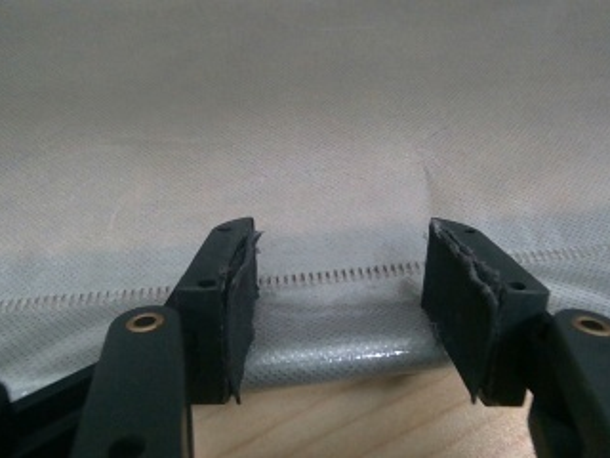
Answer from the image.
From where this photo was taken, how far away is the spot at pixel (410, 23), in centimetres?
17.4

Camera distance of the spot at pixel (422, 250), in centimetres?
10.1

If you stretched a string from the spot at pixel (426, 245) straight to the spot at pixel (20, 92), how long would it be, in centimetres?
15.3

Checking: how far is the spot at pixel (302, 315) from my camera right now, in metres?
0.092

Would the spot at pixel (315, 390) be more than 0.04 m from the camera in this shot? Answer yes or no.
yes

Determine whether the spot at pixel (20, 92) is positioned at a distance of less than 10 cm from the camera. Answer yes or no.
no

